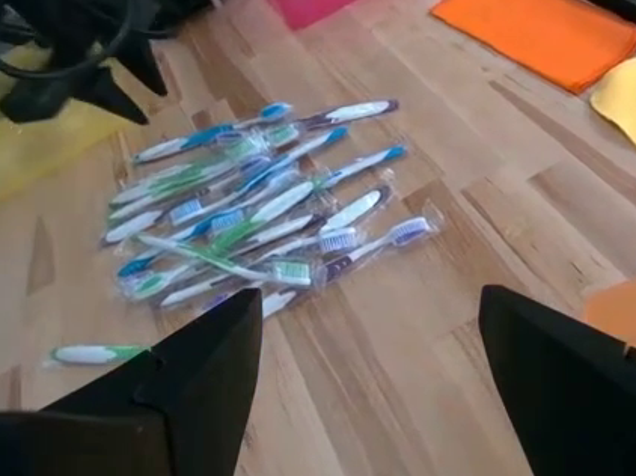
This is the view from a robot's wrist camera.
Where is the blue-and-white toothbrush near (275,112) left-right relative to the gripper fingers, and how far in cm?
Left: 7.2 cm

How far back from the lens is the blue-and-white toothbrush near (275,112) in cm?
51.0 cm

